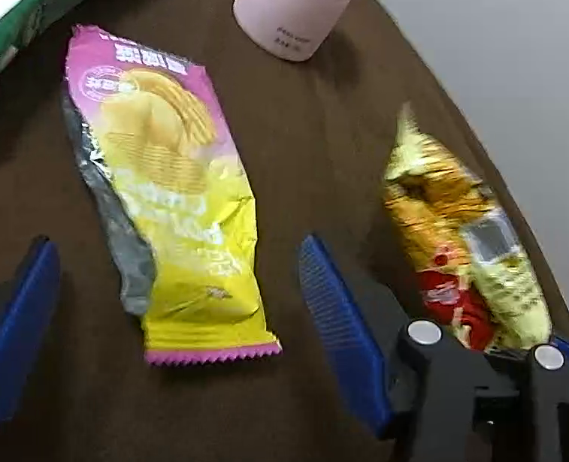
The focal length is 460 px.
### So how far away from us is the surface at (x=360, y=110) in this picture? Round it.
24 centimetres.

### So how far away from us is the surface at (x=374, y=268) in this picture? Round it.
19 centimetres.

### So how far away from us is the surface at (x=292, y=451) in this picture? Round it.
14 centimetres.

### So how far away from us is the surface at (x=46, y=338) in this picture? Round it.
11 centimetres.

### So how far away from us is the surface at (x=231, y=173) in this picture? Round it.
16 centimetres.

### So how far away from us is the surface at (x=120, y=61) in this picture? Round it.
14 centimetres.

